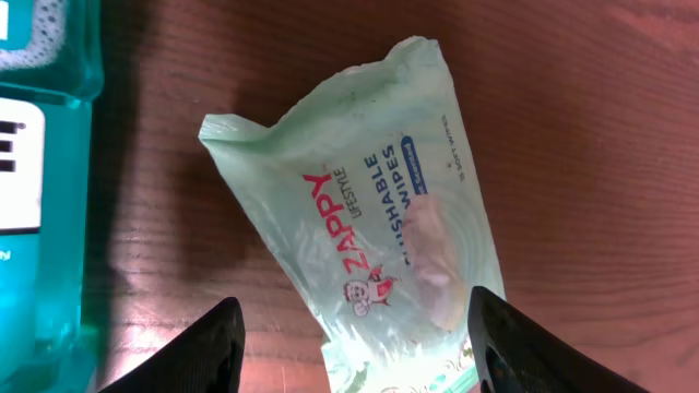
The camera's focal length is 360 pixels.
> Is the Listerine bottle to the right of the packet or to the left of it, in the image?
left
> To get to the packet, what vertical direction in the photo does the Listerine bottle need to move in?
down
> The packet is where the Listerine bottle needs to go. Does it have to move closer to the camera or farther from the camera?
farther
